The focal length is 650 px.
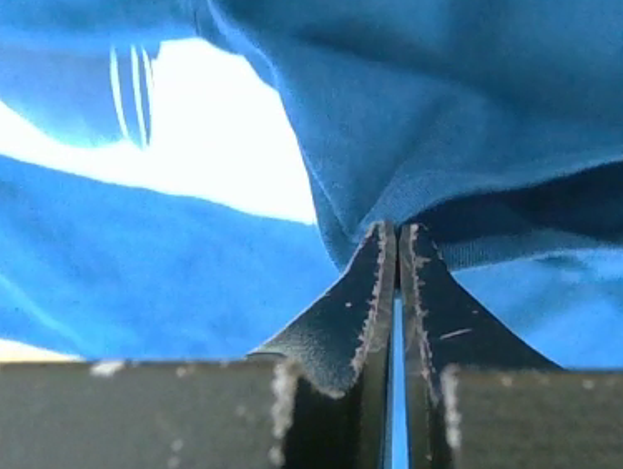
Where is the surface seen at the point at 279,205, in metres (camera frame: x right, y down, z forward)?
(-0.012, -0.012, 0.257)

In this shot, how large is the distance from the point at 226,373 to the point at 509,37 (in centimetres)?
17.9

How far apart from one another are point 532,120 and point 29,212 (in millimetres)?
222

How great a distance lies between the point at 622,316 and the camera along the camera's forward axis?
0.764 feet

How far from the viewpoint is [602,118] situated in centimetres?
19.1

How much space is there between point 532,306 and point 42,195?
21.3cm

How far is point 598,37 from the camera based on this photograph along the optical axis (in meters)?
0.181

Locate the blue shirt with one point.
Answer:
(524,195)

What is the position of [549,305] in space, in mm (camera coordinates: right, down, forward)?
(91, 27, 240)

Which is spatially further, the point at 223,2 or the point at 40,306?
the point at 40,306

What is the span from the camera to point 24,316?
0.345 m

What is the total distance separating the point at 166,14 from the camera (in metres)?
0.219

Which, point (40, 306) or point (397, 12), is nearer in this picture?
point (397, 12)

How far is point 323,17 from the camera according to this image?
7.91 inches

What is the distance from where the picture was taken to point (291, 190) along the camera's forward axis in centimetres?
25.1

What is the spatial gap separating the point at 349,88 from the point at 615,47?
8.2 cm

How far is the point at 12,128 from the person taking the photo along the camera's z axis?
27.9 cm
